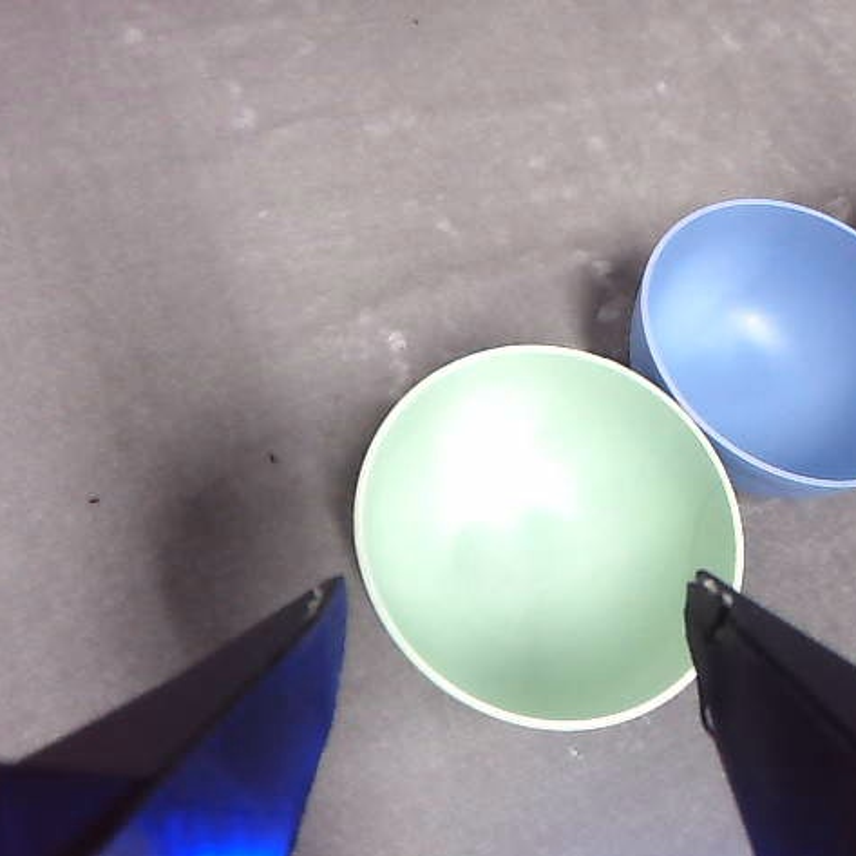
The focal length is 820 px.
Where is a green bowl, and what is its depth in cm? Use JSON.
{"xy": [543, 502], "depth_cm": 37.8}
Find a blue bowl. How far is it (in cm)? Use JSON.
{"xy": [784, 330], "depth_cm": 44.5}
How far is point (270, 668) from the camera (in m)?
0.084
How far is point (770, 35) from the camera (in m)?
0.578
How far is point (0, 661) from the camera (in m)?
0.327
